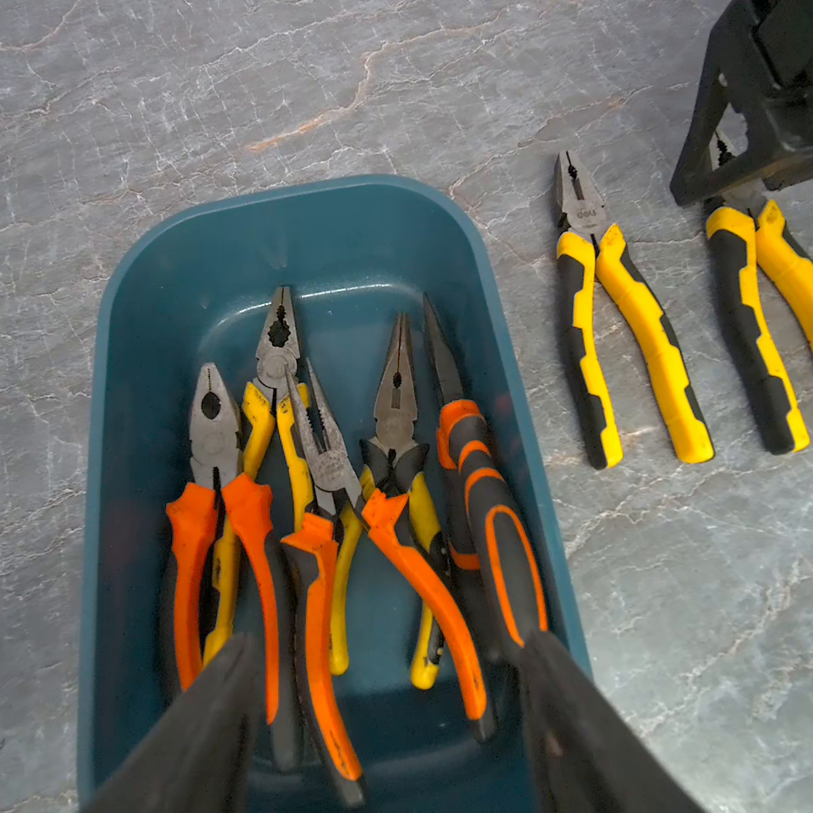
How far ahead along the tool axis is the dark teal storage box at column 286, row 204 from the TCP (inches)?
6.4 in from the fingertips.

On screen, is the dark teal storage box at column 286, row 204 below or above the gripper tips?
The dark teal storage box at column 286, row 204 appears above the gripper tips in the frame.

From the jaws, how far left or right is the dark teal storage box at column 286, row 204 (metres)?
My estimate is 0.042 m left.

